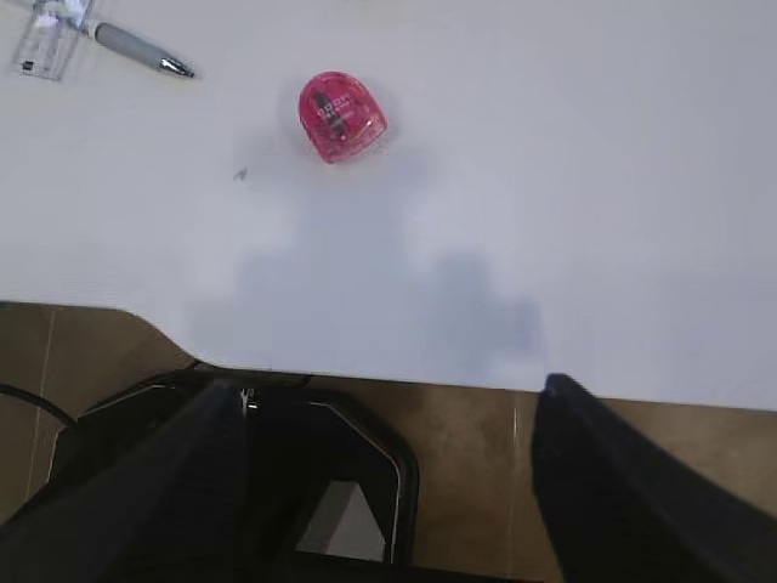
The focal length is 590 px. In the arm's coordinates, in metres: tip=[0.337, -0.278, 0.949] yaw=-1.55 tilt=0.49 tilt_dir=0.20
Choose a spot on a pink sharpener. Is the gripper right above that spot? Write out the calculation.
Pink sharpener: pixel (342, 118)
Where the gripper would land: (410, 341)
Gap right in the image ≈ -0.032 m
Gap up in the image ≈ 0.107 m
Image right, in the arm's axes = (cos(yaw), sin(yaw)) = (cos(-1.55), sin(-1.55)) = (0.021, -1.000)
Image up, in the arm's axes = (-sin(yaw), cos(yaw)) = (1.000, 0.021)
Move = gap right × image right + gap up × image up = -0.032 × (0.021, -1.000) + 0.107 × (1.000, 0.021) = (0.106, 0.034) m
Goal = tip + move = (0.337, -0.278) + (0.106, 0.034) = (0.443, -0.244) m
Distance to move = √(0.106² + 0.034²) = 0.111 m
Lined up (within 0.02 m)? 0.111 ≥ 0.02, so no
